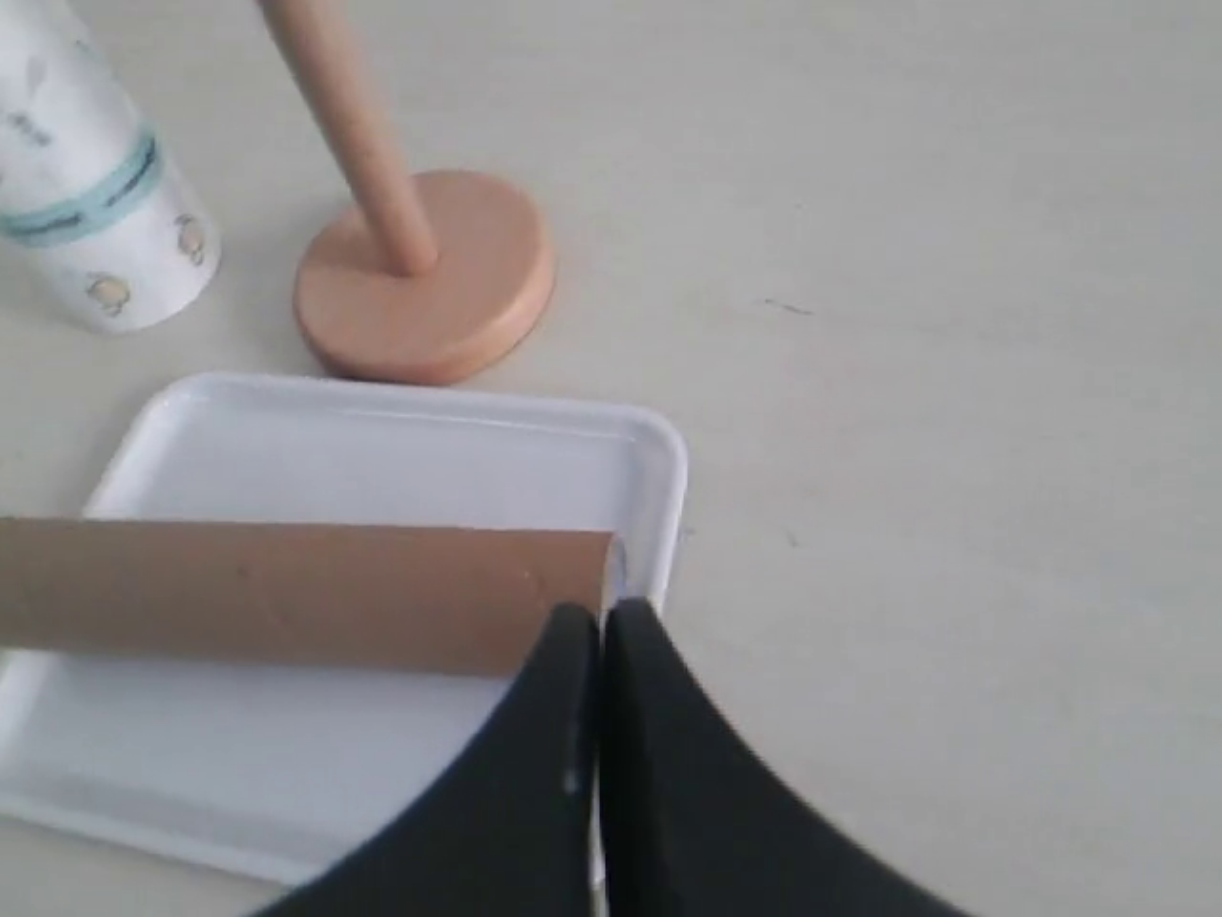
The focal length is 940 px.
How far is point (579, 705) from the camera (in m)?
0.09
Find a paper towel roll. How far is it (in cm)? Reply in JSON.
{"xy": [100, 211], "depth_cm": 44.1}
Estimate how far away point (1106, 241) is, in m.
0.42
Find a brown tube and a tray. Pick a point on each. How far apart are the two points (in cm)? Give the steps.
Brown tube: at (371, 597), depth ~ 32.3 cm
Tray: at (256, 772), depth ~ 34.8 cm
Difference across the image ~ 8.4 cm
Depth difference = 34.8 - 32.3 = 2.5 cm
Total distance = sqrt(difference across the image**2 + depth difference**2) = sqrt(8.4**2 + 2.5**2) = 8.8 cm
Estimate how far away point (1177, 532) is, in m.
0.34
